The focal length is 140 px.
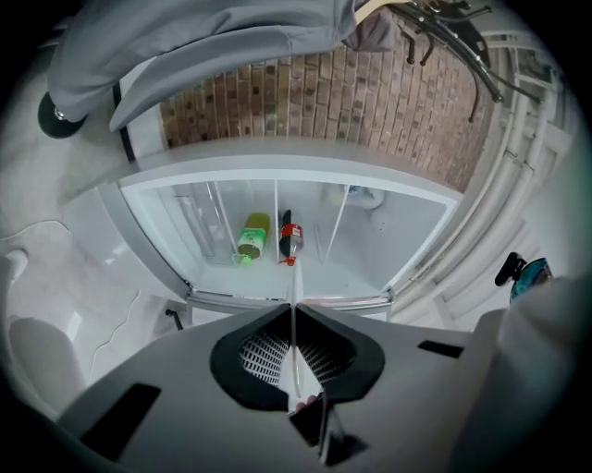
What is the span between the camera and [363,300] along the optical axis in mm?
473

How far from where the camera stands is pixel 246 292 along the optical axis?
48.5 cm

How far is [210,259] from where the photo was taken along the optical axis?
20.67 inches

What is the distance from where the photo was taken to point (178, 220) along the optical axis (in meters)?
0.372

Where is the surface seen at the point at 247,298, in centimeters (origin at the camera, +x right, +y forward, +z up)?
(-16.3, 45.9, -22.1)

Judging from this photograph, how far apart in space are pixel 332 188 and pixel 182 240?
59.1 cm

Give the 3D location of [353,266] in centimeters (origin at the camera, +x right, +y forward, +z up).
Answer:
(26.7, 58.6, -13.3)

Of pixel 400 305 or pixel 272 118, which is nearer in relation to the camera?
pixel 272 118

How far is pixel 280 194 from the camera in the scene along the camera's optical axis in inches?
27.23

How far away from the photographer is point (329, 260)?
606 mm

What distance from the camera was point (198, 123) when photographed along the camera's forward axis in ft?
1.645

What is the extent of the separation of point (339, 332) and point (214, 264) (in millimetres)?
613

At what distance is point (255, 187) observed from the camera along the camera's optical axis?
0.665 metres

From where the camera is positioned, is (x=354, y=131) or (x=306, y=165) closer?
(x=306, y=165)

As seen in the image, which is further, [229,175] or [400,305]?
[400,305]

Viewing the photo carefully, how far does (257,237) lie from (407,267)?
1.829 ft

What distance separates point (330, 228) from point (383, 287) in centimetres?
40.5
